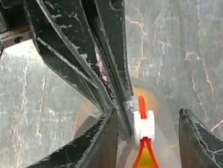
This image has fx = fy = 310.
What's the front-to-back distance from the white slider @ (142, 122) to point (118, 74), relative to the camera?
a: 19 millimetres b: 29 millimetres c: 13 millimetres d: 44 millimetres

b

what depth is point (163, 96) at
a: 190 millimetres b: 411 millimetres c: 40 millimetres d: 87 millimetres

b

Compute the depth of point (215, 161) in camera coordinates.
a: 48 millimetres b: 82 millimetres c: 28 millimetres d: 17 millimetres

b

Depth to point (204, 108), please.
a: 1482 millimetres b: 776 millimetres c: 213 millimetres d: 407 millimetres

d

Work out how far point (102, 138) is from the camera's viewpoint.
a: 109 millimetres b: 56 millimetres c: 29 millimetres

a

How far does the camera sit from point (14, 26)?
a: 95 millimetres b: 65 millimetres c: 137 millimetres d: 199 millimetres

d

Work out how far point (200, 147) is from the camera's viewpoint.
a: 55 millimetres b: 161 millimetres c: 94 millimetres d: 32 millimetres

c

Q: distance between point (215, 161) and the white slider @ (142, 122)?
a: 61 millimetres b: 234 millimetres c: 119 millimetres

a

